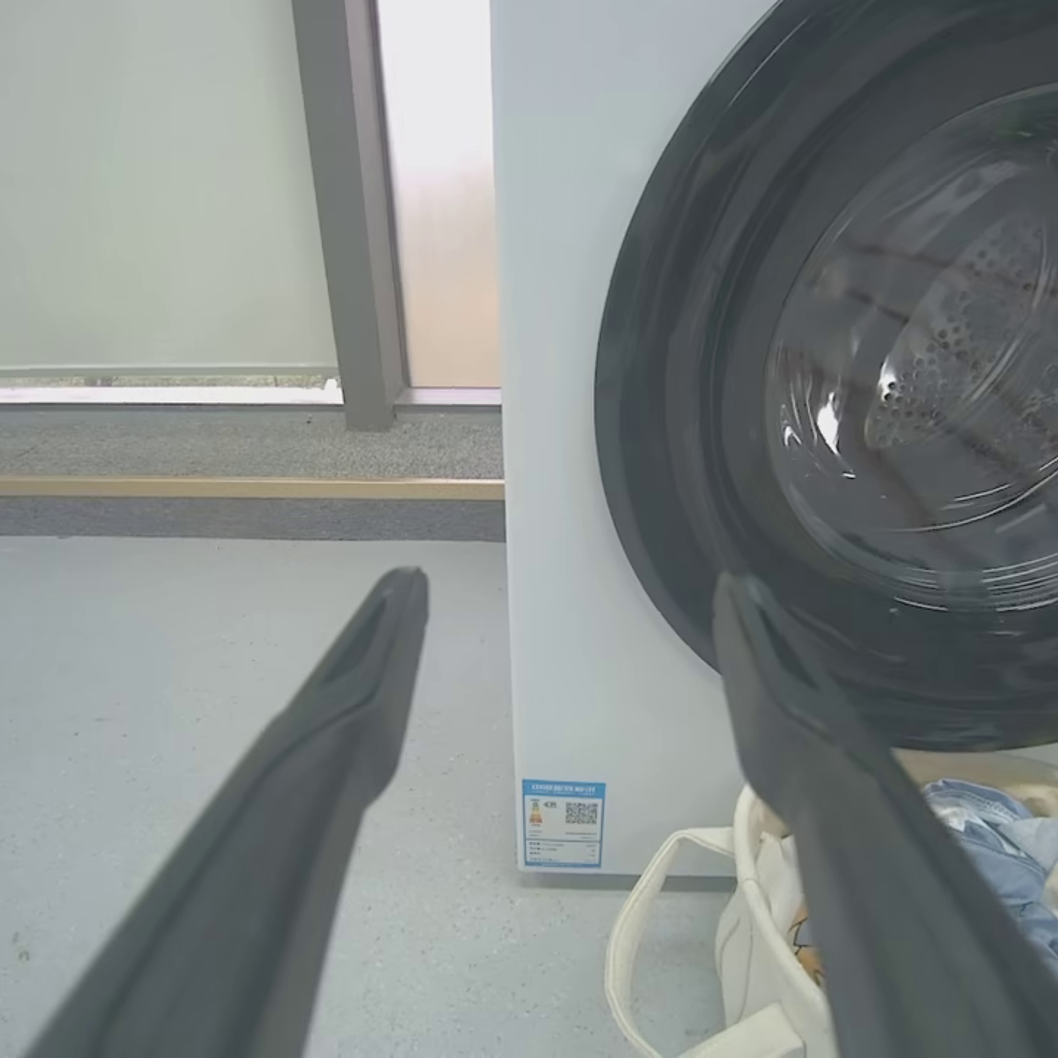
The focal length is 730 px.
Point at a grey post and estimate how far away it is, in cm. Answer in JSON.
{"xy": [346, 206], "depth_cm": 120.7}
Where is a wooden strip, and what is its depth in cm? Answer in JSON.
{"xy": [65, 487], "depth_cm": 120.7}
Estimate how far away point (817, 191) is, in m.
0.381
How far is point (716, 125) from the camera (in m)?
0.334
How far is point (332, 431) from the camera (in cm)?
138.7
